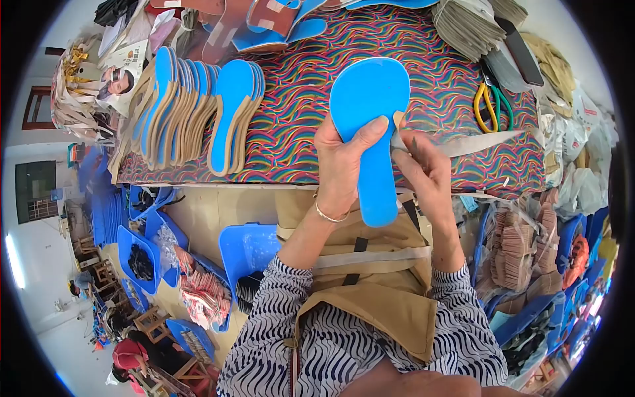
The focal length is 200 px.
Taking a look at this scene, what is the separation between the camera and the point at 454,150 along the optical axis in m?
0.262

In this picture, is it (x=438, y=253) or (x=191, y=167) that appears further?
(x=191, y=167)

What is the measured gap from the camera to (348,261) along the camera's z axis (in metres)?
0.408

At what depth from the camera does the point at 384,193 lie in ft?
0.810

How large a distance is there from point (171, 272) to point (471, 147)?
1.933 meters

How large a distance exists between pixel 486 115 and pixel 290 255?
1.462 ft

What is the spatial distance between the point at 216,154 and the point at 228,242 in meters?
0.861

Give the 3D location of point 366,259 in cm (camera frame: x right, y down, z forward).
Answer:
(10.6, 13.3, 40.0)

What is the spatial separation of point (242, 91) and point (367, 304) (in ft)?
1.337

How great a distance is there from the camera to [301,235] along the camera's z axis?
0.298m

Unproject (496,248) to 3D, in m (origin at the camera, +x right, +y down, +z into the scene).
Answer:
(0.862, 0.251, 0.650)

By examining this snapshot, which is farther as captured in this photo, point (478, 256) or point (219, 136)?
point (478, 256)

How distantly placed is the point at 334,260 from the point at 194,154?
386 millimetres

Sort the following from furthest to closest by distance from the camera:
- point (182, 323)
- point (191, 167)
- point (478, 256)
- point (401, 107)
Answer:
point (182, 323) > point (478, 256) > point (191, 167) > point (401, 107)

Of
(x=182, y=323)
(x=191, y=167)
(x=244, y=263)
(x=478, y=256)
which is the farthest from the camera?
(x=182, y=323)

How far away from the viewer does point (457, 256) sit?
0.862ft

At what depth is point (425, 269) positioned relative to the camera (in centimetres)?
41.6

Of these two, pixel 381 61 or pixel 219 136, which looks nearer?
pixel 381 61

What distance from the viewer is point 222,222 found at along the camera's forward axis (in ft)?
3.989

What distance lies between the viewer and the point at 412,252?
40.2 cm

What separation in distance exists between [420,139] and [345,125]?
0.087 m

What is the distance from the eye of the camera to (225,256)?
41.26 inches

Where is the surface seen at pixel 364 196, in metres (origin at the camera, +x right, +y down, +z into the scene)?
(0.063, 0.001, 0.257)
